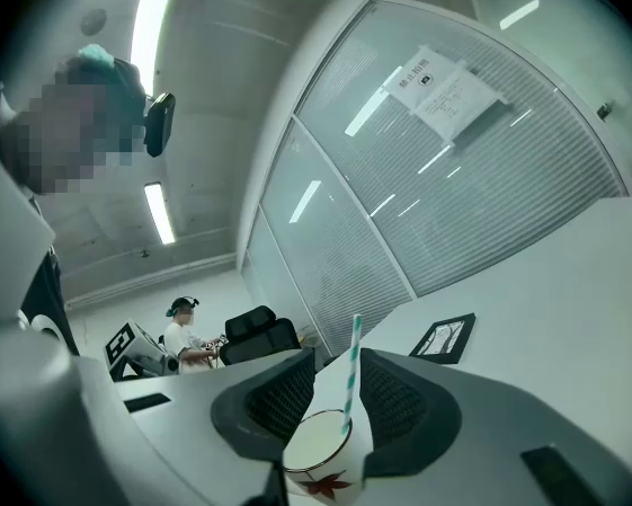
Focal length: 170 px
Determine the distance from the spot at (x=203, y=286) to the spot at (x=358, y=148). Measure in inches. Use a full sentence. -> A string stretched from the spot at (x=203, y=286) to the spot at (x=358, y=148) would measure 145.2 in.
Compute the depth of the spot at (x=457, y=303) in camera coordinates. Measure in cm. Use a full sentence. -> The estimated depth of the spot at (x=457, y=303) from the camera is 39.3 cm.
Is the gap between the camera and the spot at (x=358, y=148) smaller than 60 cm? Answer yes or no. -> No.
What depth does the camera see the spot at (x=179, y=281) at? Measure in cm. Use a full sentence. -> The estimated depth of the spot at (x=179, y=281) from the camera is 305.1 cm.
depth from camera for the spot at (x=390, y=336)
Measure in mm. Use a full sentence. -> The distance from the camera to the spot at (x=390, y=336) is 492 mm.
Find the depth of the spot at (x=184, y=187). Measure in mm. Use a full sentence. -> The spot at (x=184, y=187) lies at roughly 2392 mm from the camera.
